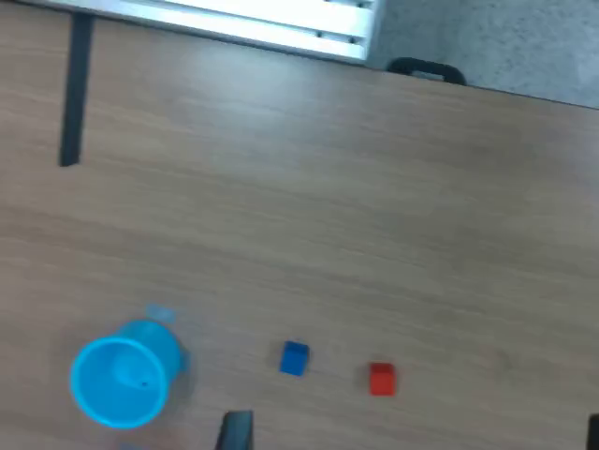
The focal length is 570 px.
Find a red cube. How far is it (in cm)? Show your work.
Location: (381, 370)
Endpoints: (382, 363), (382, 396)
Span in the image = 396 - 363 = 33 px
Physical span ~ 3.5 cm
Depth = focal length * physical span / span in the image = 570 * 3.5 / 33 = 60.5 cm
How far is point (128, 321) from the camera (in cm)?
64.6
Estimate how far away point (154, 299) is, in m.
0.64
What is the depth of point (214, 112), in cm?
58.7
